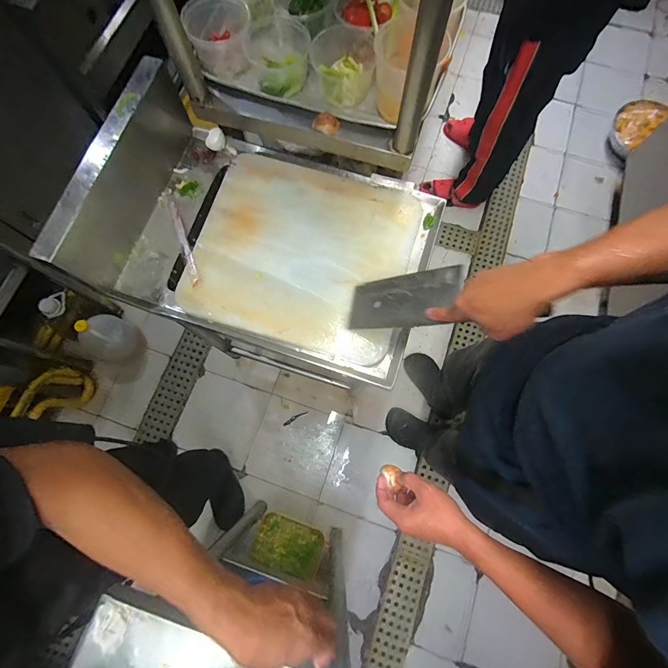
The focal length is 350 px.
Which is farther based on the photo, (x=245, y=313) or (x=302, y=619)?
(x=245, y=313)

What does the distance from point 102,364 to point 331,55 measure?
1.28m

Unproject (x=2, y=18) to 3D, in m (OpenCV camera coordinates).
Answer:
(-0.882, -0.839, 0.936)

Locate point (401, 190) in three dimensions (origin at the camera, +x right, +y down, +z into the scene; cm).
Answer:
(13.2, -28.2, 69.2)

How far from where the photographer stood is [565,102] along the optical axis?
1.64 m

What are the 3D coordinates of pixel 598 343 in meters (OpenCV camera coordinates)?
(0.262, 0.009, 0.349)

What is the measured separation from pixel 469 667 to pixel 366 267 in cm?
130.7

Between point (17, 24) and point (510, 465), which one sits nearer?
point (510, 465)

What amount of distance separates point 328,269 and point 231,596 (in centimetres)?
49.3

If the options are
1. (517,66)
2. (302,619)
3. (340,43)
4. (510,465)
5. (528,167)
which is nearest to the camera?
(302,619)

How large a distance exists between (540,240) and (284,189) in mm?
1268

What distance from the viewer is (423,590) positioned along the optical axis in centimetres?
117.5

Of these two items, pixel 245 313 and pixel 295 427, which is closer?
pixel 245 313

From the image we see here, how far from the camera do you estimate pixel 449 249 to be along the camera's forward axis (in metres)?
1.46

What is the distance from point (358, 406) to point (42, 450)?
1085 mm

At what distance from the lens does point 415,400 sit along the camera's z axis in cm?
134.3

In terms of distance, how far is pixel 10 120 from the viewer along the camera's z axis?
3.375 ft

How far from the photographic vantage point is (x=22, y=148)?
42.06 inches

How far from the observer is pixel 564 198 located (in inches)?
61.64

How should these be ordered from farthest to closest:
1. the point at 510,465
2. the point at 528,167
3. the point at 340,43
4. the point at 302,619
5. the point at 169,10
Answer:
the point at 528,167 > the point at 340,43 > the point at 169,10 > the point at 510,465 > the point at 302,619

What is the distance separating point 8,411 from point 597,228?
7.302 ft

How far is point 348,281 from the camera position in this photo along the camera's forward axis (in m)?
0.64

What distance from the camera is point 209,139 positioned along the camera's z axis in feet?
2.35
